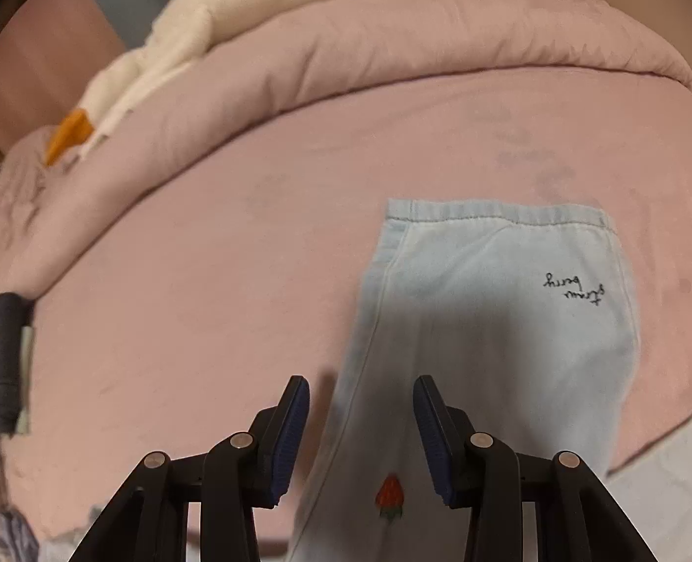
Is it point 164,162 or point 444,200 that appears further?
point 164,162

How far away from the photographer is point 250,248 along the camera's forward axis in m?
0.187

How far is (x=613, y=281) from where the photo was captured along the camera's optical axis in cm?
11.2

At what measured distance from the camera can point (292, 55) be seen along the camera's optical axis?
0.194 metres

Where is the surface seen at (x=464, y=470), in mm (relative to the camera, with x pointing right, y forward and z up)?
(31, 63, -49)

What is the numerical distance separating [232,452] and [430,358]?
92 millimetres

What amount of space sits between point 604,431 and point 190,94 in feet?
1.229

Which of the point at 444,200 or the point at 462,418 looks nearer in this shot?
the point at 462,418

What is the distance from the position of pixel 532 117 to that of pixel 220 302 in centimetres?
25.7

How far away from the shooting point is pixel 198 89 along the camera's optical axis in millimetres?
210

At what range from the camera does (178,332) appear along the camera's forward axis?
0.587ft

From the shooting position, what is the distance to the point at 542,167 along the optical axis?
15.2cm

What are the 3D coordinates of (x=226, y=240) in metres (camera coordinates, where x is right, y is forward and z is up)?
(-0.083, 0.198, 0.029)

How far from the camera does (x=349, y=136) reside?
0.207 metres

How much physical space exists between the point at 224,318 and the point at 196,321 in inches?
0.96

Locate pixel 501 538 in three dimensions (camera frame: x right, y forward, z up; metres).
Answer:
(0.030, 0.037, -0.050)

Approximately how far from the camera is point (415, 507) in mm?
100

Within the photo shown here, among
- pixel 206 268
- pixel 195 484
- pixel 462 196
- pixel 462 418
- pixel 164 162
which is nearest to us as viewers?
pixel 195 484

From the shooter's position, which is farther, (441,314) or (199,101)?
(199,101)

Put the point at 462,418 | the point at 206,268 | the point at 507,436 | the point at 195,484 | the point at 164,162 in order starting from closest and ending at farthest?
the point at 195,484 < the point at 462,418 < the point at 507,436 < the point at 206,268 < the point at 164,162

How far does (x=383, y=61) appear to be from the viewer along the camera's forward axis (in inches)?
7.63

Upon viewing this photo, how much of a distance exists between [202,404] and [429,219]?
166 millimetres

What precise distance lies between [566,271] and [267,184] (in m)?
0.198
